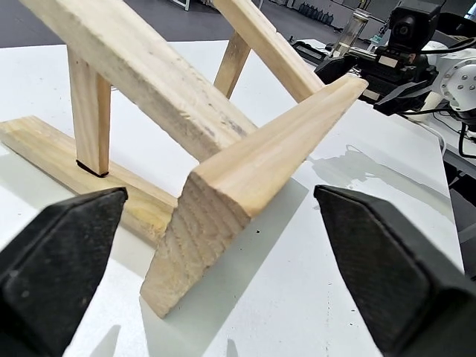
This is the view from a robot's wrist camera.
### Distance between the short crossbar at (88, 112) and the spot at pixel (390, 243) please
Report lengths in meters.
Straight line: 0.187 m.

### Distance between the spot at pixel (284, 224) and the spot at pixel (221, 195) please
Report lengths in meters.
Straight line: 0.188 m.

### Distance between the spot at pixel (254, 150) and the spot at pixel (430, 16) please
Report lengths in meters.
Straight line: 0.324 m.

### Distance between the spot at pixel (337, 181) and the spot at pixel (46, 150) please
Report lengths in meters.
Straight line: 0.355 m.

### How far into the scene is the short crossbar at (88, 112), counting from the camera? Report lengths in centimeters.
The camera is 16.0 cm from the short crossbar at (88, 112).

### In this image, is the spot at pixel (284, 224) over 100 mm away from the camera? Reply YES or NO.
YES.

